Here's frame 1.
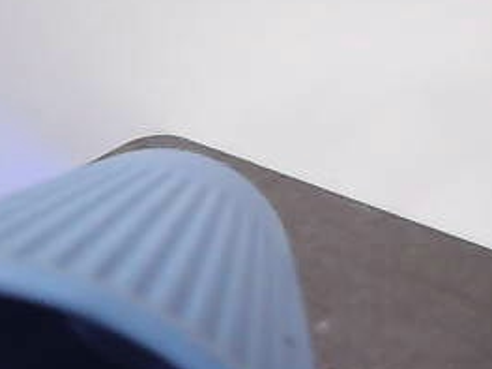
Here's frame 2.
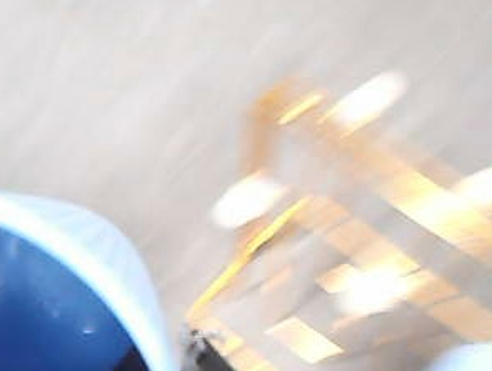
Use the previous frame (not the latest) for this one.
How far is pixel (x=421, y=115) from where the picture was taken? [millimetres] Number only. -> 838
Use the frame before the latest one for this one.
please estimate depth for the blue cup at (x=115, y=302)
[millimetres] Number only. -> 89
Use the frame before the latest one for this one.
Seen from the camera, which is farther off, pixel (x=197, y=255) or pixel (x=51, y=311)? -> pixel (x=51, y=311)
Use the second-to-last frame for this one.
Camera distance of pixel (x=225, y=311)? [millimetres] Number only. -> 104
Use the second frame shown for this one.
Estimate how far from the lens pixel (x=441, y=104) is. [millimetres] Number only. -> 631
